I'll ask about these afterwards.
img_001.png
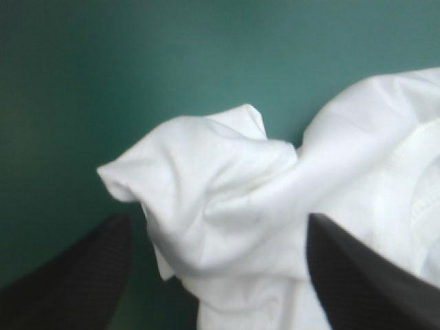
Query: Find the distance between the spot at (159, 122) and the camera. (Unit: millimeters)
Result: 256 millimetres
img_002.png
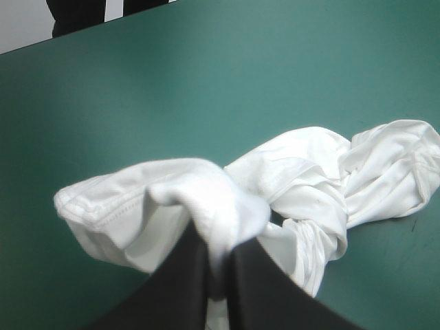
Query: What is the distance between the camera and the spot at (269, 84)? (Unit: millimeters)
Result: 537 millimetres
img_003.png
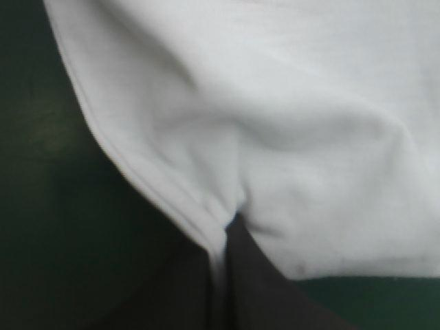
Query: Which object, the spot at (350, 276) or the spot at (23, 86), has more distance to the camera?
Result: the spot at (350, 276)
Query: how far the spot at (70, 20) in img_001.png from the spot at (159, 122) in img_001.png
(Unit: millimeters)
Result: 112 millimetres
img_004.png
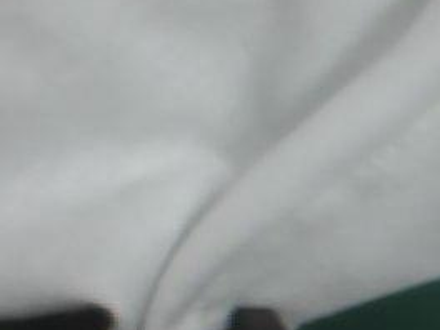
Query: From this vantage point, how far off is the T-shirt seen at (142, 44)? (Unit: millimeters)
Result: 99 millimetres
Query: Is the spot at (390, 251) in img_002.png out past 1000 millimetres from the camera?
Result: no
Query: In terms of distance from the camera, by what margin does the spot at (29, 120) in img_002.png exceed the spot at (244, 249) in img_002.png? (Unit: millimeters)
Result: 393 millimetres
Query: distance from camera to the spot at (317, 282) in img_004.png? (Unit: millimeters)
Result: 116 millimetres
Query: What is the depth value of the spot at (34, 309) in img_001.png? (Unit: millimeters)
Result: 64 millimetres
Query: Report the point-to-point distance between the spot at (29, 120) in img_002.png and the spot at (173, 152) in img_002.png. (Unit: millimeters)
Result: 209 millimetres
